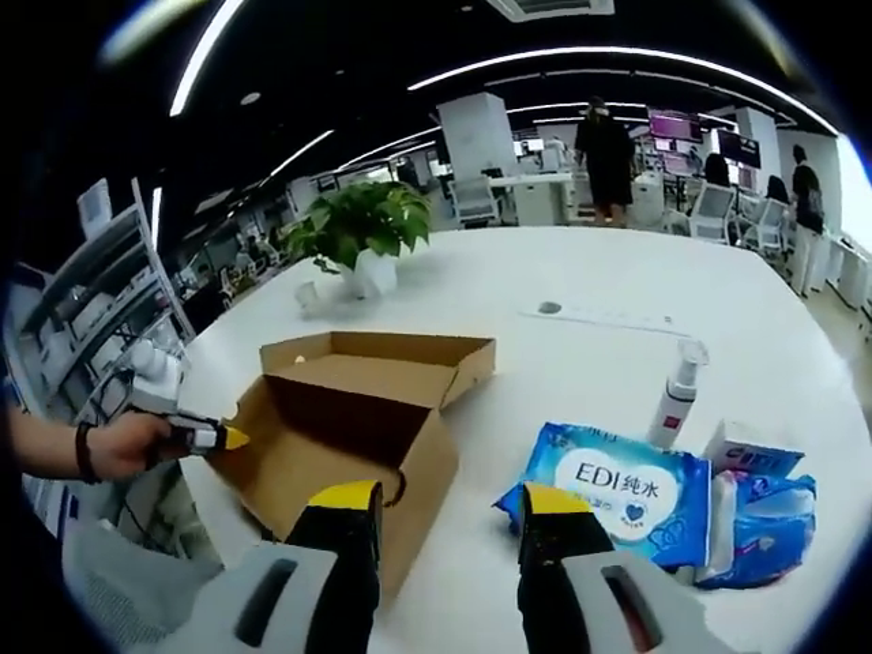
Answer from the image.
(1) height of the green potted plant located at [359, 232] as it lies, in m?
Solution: 0.264 metres
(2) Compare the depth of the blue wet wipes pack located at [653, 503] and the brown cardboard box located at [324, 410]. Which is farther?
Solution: The brown cardboard box
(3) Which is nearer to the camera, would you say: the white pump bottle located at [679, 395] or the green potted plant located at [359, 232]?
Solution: The white pump bottle
